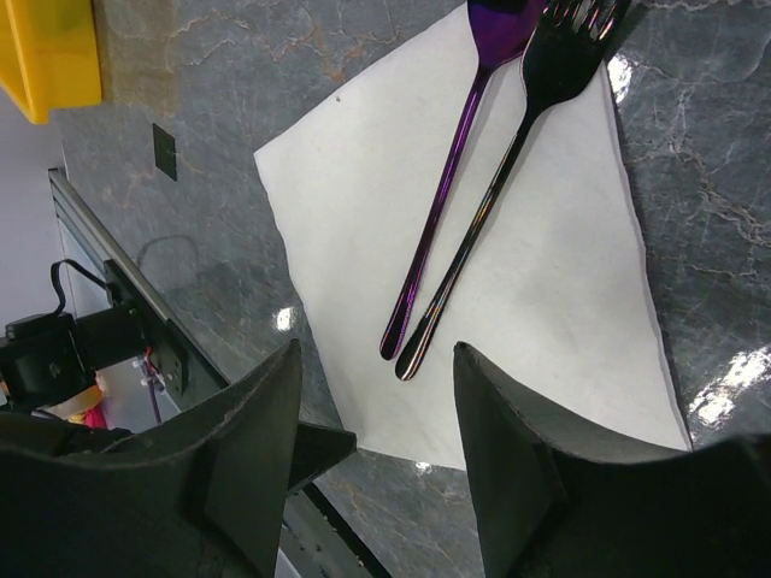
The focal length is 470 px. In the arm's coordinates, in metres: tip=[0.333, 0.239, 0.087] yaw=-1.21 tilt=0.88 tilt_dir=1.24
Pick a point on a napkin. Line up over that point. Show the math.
Napkin: pixel (549, 300)
Where the gripper would land: (496, 294)
Gap right in the picture ≈ 0.024 m
Gap up in the picture ≈ 0.003 m
Picture right, in the arm's axes = (cos(yaw), sin(yaw)) = (cos(-1.21), sin(-1.21)) = (0.353, -0.936)
Picture up, in the arm's axes = (-sin(yaw), cos(yaw)) = (0.936, 0.353)
Move = gap right · picture right + gap up · picture up = 0.024 · (0.353, -0.936) + 0.003 · (0.936, 0.353) = (0.011, -0.021) m
Target = tip + move = (0.333, 0.239) + (0.011, -0.021) = (0.344, 0.218) m
Length of the move = √(0.011² + (-0.021)²) = 0.024 m
Lined up already (within 0.02 m)? 0.024 ≥ 0.02, so no
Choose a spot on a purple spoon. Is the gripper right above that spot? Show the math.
Purple spoon: pixel (501, 23)
Where the gripper would land: (496, 294)
Gap right in the picture ≈ 0.003 m
Gap up in the picture ≈ 0.099 m
Picture right, in the arm's axes = (cos(yaw), sin(yaw)) = (cos(-1.21), sin(-1.21)) = (0.353, -0.936)
Picture up, in the arm's axes = (-sin(yaw), cos(yaw)) = (0.936, 0.353)
Move = gap right · picture right + gap up · picture up = 0.003 · (0.353, -0.936) + 0.099 · (0.936, 0.353) = (0.094, 0.032) m
Target = tip + move = (0.333, 0.239) + (0.094, 0.032) = (0.427, 0.271) m
Length of the move = √(0.094² + 0.032²) = 0.099 m
Lined up (within 0.02 m)? 0.099 ≥ 0.02, so no
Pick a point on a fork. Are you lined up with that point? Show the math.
Fork: pixel (566, 48)
Where the gripper would land: (496, 294)
Gap right in the picture ≈ 0.023 m
Gap up in the picture ≈ 0.091 m
Picture right, in the arm's axes = (cos(yaw), sin(yaw)) = (cos(-1.21), sin(-1.21)) = (0.353, -0.936)
Picture up, in the arm's axes = (-sin(yaw), cos(yaw)) = (0.936, 0.353)
Move = gap right · picture right + gap up · picture up = 0.023 · (0.353, -0.936) + 0.091 · (0.936, 0.353) = (0.093, 0.011) m
Target = tip + move = (0.333, 0.239) + (0.093, 0.011) = (0.426, 0.250) m
Length of the move = √(0.093² + 0.011²) = 0.094 m
Lined up (within 0.02 m)? 0.094 ≥ 0.02, so no
